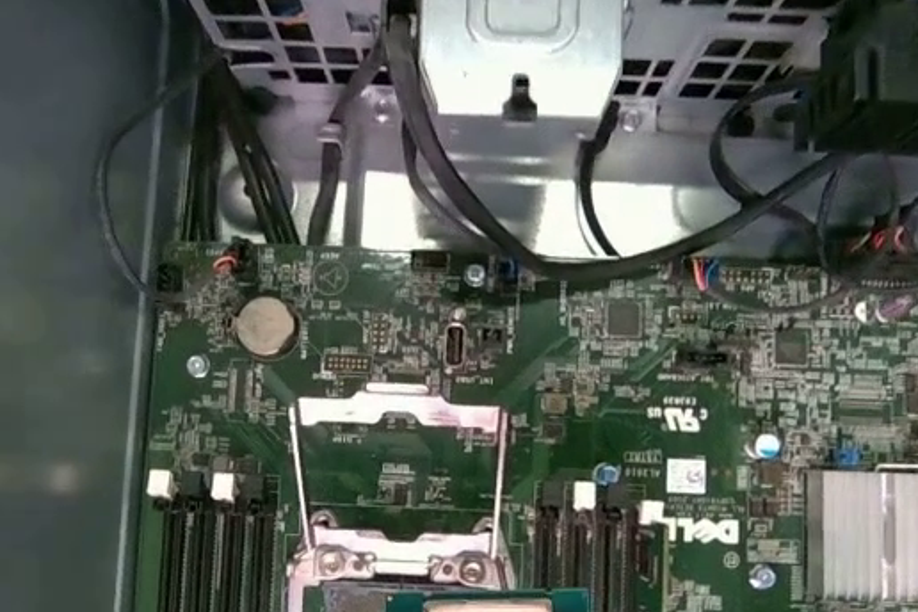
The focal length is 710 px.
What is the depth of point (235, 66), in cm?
25.0
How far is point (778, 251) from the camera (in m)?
0.258
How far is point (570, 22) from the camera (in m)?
0.167
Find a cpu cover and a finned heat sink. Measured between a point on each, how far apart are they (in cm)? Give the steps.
Cpu cover: at (399, 411), depth ≈ 24.1 cm
Finned heat sink: at (883, 534), depth ≈ 22.6 cm
Offset across the image ≈ 16.2 cm
Depth offset = 24.1 - 22.6 = 1.5 cm
Straight-line distance = sqrt(offset across the image^2 + depth offset^2) = sqrt(16.2^2 + 1.5^2) = 16.3 cm
